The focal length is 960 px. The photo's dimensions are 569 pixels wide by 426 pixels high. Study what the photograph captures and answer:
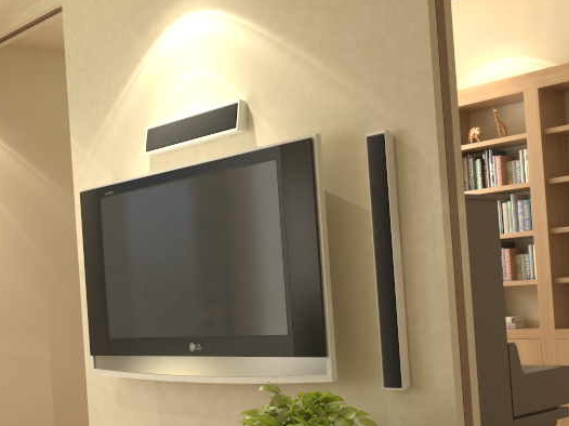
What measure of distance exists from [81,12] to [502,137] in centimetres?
300

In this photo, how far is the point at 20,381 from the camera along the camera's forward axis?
4.87 metres

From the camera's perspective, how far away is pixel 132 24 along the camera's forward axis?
12.6 feet

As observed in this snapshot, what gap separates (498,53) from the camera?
646 cm

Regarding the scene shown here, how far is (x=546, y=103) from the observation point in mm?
5951

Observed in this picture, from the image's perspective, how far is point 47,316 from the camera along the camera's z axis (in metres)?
5.02

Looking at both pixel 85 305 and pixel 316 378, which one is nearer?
pixel 316 378

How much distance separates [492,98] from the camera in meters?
6.14

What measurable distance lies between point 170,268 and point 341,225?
77 cm

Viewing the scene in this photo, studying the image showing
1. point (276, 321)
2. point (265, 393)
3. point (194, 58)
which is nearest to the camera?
point (276, 321)

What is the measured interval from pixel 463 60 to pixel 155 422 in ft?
12.7

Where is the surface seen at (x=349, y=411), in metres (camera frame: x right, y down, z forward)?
(0.19, 0.56, 2.69)

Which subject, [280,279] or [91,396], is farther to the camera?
[91,396]

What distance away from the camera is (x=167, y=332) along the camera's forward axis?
3493 millimetres

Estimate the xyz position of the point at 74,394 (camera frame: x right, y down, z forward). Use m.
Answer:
(-1.13, 0.97, 5.07)

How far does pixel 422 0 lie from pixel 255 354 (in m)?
1.22

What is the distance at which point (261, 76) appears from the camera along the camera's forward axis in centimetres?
329

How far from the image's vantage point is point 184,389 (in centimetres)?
360

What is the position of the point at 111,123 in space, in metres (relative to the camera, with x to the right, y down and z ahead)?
(-0.71, -0.37, 3.96)

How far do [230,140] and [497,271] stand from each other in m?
1.03

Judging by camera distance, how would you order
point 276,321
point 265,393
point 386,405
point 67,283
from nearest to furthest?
point 386,405 → point 276,321 → point 265,393 → point 67,283

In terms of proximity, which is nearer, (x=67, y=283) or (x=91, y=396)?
(x=91, y=396)

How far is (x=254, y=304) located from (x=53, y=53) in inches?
105
